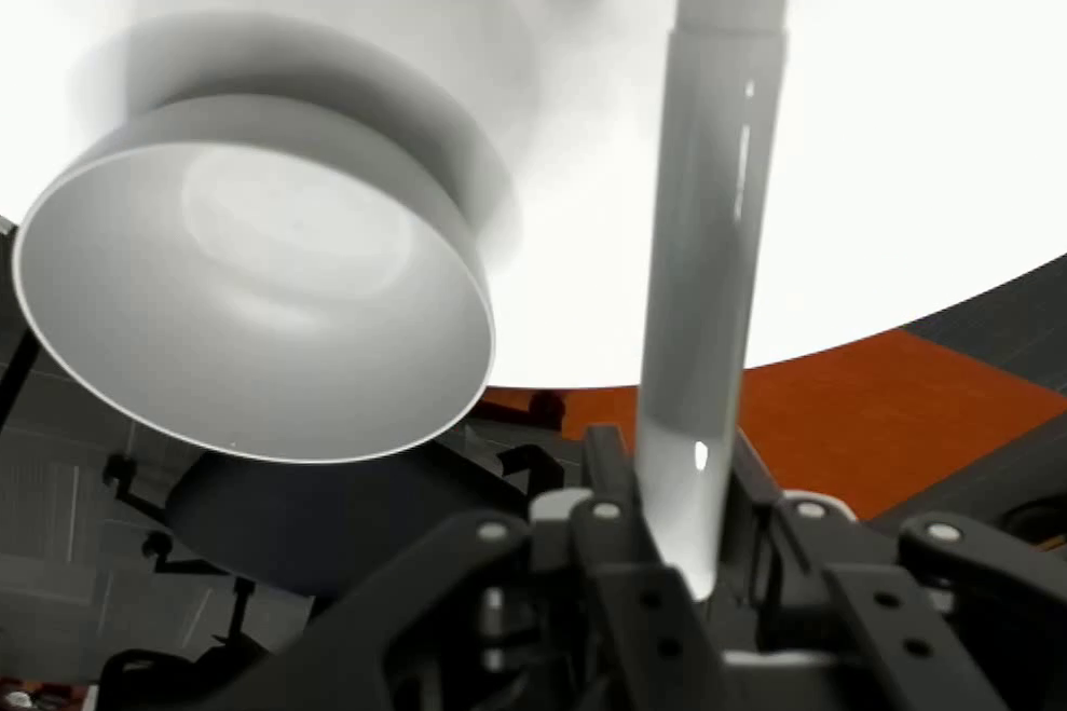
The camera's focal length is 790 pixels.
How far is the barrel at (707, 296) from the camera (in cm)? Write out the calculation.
Actual span ~ 1.8 cm
Edge pixels: (649, 291), (751, 301)
Apparent span = sqrt((751 - 649)**2 + (301 - 291)**2) = 102 px
Depth = focal length * actual span / apparent span = 790 * 1.8 / 102 = 13.9 cm
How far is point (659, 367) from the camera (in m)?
0.144
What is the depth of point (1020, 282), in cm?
149.8
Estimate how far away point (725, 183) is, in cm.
12.8
